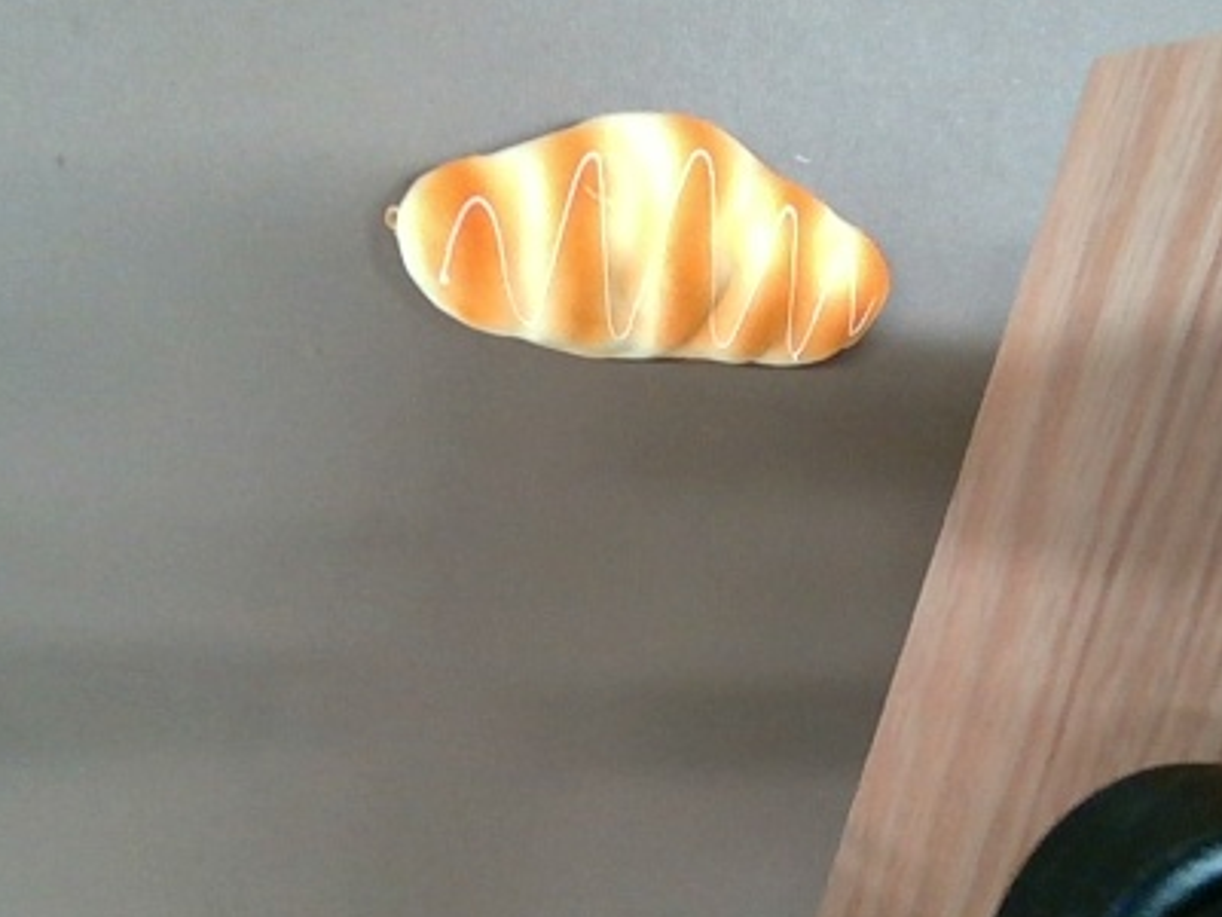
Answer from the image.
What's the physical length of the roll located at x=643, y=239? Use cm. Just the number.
13.2
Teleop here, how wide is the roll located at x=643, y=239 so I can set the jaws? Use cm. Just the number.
6.1
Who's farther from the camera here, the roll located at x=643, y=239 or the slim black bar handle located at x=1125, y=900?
roll
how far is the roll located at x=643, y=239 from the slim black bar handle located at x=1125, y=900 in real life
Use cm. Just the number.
22.7
